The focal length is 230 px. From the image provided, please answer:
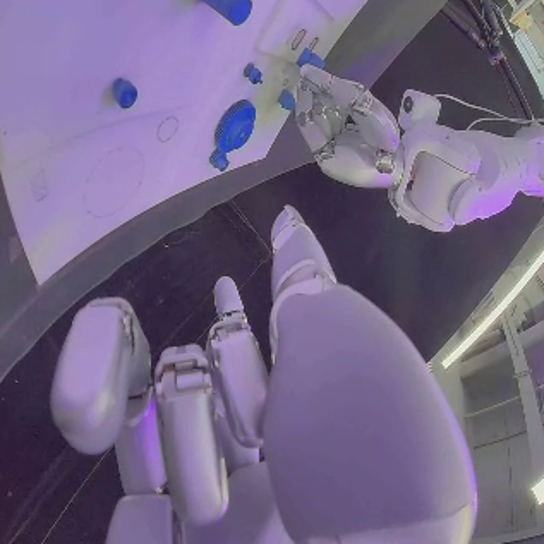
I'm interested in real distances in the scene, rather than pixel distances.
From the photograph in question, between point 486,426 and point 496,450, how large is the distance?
9.92 inches

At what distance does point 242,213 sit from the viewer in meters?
1.106

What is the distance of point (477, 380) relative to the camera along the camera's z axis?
5.702ft

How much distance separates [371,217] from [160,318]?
0.926 meters

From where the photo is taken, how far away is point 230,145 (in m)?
0.284

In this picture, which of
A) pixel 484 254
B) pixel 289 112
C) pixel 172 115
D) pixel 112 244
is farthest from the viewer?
pixel 484 254

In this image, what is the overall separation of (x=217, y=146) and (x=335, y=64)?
0.255m

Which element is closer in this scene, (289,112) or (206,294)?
(289,112)

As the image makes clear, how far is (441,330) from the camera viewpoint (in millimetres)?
983

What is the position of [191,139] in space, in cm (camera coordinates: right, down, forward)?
(-9.1, -12.0, 24.3)

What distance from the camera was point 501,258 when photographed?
33.21 inches

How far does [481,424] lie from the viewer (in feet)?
5.100

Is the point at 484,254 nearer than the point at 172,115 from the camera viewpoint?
No

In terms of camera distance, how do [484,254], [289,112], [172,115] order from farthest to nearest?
[484,254] > [289,112] > [172,115]

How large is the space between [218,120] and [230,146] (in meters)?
0.034

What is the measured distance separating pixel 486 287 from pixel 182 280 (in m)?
1.461

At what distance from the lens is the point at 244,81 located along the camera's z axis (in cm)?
23.7

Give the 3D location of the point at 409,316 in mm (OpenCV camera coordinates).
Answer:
(686, 162, 1014)

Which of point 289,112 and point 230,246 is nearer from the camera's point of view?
point 289,112

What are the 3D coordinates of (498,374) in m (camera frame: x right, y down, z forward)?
(2.410, 0.782, 1.584)

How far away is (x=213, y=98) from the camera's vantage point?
22.1 cm

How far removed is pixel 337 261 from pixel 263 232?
0.364m

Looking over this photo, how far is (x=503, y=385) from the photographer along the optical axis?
1.500 meters
